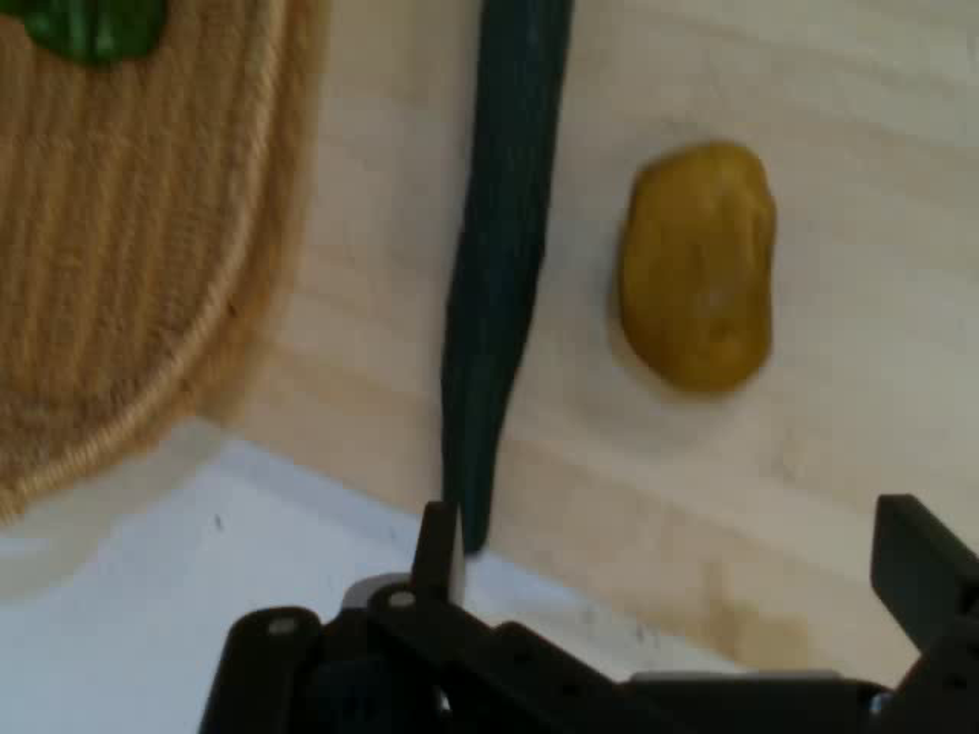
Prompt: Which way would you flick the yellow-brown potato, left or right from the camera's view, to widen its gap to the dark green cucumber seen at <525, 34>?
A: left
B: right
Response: B

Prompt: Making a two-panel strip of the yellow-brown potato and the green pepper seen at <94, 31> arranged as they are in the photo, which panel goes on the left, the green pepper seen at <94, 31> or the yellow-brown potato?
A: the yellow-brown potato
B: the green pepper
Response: B

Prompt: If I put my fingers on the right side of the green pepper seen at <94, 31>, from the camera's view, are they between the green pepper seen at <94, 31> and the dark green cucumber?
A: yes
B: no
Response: A

